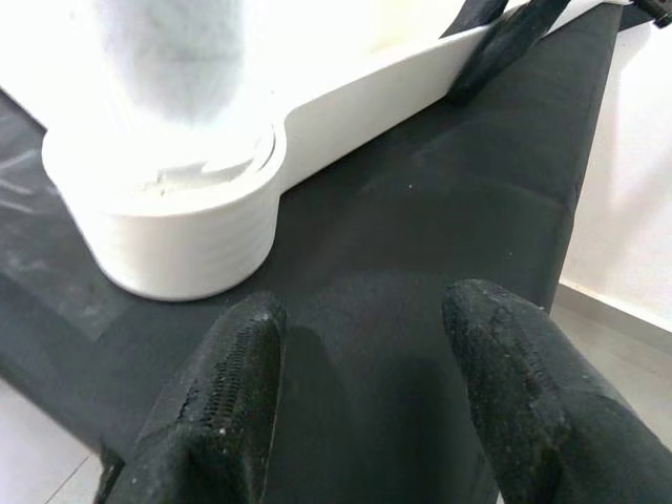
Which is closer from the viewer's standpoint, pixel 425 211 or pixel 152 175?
pixel 152 175

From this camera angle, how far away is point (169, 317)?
0.389 ft

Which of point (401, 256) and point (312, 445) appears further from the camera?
point (401, 256)

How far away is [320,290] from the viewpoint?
137mm

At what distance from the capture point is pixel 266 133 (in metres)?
0.103

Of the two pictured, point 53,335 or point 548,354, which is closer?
point 548,354

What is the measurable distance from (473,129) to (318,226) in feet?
0.375

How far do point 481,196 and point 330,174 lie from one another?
2.65 inches

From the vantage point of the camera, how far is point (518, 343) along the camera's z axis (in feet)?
0.230

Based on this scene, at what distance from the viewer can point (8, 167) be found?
151 mm

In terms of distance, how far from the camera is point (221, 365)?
6.9cm

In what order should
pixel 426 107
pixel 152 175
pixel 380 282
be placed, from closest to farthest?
pixel 152 175 → pixel 380 282 → pixel 426 107

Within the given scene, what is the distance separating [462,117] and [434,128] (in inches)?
0.84

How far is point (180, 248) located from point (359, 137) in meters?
0.101

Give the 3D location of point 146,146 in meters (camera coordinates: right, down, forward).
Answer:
(-0.043, -0.023, 0.096)

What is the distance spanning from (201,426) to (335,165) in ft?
0.463

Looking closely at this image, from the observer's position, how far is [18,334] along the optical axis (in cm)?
11.2

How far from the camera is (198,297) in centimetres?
12.2

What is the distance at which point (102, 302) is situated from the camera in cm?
11.9

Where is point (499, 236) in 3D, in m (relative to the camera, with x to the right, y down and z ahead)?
(0.064, -0.005, 0.173)

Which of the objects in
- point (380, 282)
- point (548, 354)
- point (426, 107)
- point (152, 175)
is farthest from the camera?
point (426, 107)

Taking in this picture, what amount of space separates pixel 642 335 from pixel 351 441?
3.354ft

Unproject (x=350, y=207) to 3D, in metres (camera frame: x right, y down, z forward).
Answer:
(0.004, -0.017, 0.168)
